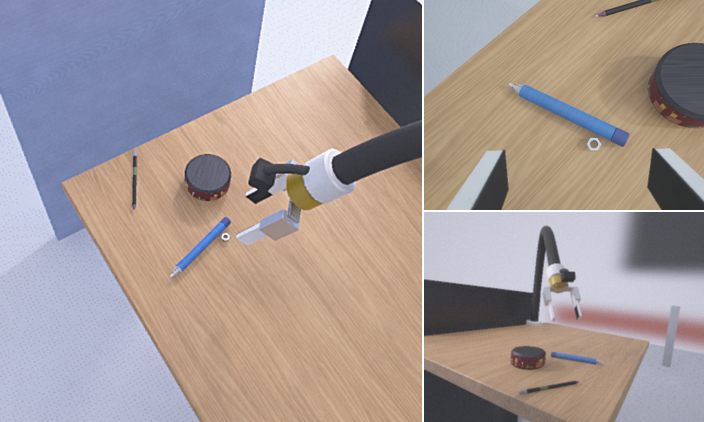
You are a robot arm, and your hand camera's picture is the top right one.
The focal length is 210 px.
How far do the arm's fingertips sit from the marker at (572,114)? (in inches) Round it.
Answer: Looks like 4 inches.
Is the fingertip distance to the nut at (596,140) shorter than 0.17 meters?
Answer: yep
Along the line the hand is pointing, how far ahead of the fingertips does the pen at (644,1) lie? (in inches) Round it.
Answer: I'd say 8 inches.
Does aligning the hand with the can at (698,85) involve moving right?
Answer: yep
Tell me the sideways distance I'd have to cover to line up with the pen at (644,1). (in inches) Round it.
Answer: Estimate: 4 inches right.
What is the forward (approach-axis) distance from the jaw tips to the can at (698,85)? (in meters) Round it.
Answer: Estimated 0.09 meters.
